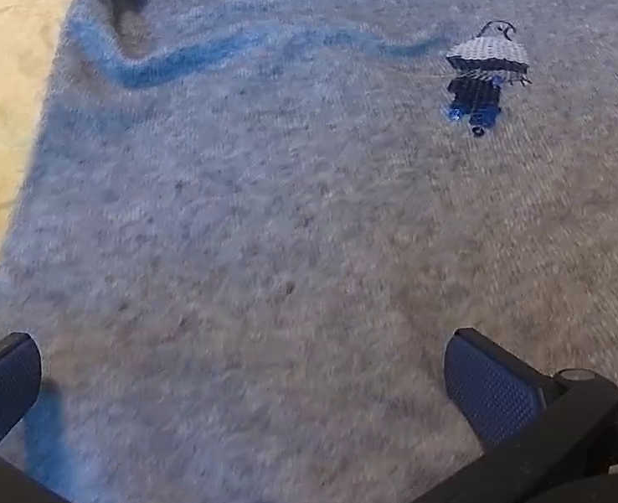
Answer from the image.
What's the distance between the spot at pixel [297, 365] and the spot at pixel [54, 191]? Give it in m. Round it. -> roughly 0.10 meters
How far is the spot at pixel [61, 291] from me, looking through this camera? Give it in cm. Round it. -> roughly 17 centimeters
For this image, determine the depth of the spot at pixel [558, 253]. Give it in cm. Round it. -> roughly 17 centimeters
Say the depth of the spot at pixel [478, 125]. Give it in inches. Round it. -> roughly 8 inches
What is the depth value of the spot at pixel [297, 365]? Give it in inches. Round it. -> roughly 6 inches
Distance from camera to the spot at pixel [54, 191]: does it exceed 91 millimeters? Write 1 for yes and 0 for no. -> 1
